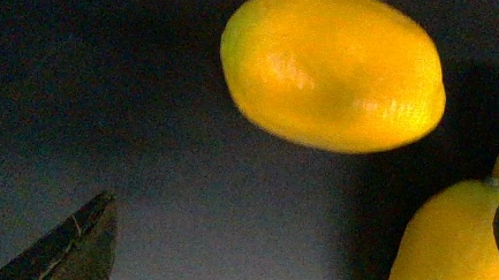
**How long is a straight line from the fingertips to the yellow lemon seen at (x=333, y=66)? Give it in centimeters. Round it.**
5 cm

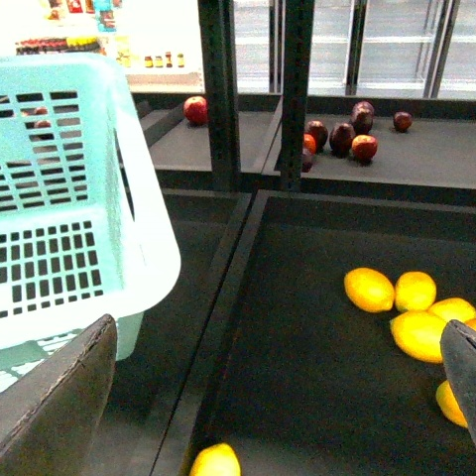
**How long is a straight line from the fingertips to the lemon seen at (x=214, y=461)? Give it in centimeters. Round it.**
39 cm

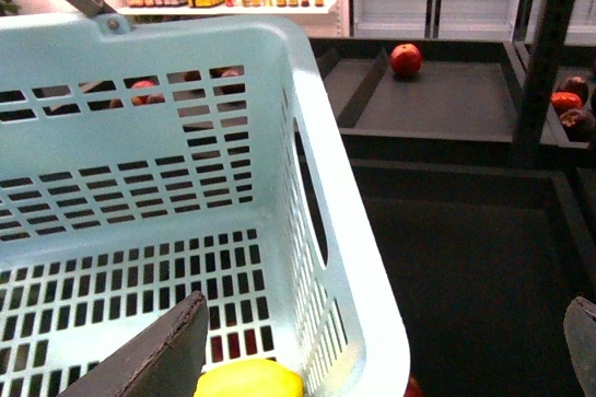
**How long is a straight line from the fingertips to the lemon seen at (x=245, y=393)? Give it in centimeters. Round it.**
22 cm

